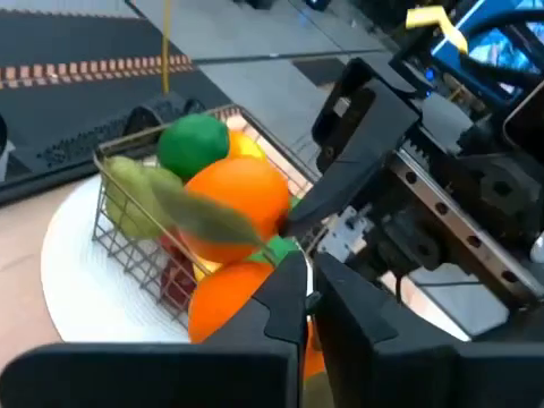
Figure out the depth difference between the spot at pixel (263,105) and the closer spot at pixel (507,192)
Give it in meters.
2.72
Depth reading at the spot at pixel (172,50), in meters?
2.65
Quick one: depth of the spot at pixel (56,20), in meters?
2.14
